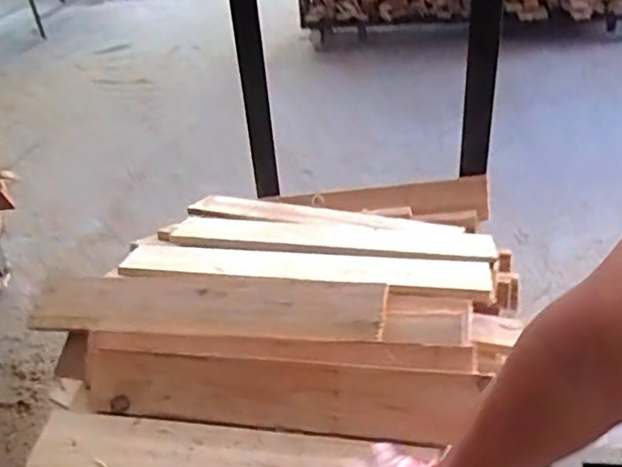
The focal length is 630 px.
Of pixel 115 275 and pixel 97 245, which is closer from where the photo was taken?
pixel 115 275

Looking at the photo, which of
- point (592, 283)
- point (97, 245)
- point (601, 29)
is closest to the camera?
point (592, 283)

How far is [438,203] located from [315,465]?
1.839 ft

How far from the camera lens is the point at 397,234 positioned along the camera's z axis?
99.5 centimetres

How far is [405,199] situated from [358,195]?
85 millimetres

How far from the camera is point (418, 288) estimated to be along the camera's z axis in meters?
0.81

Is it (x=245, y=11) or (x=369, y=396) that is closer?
(x=369, y=396)

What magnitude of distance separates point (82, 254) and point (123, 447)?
1184 mm

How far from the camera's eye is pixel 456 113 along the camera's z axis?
7.717 feet

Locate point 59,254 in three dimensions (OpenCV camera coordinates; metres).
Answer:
(-0.724, 0.061, 1.804)

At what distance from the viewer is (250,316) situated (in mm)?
809

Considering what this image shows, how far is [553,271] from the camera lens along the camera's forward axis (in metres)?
1.53

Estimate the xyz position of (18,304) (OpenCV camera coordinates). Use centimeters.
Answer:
(-74.1, 18.0, 158.0)

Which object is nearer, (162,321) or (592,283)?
(592,283)

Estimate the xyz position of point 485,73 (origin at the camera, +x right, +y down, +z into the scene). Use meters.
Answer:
(0.280, -0.255, 1.022)

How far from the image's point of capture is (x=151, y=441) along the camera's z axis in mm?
747

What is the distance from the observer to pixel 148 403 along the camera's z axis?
0.77 meters

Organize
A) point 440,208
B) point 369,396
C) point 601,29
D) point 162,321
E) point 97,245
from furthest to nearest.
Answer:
1. point 601,29
2. point 97,245
3. point 440,208
4. point 162,321
5. point 369,396

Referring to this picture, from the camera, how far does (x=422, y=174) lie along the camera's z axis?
225.8 cm

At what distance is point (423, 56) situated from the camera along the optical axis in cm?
264.0

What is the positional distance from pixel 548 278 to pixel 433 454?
956 mm

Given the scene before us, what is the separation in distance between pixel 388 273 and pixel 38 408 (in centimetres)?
85.9

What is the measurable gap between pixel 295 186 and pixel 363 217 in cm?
100.2
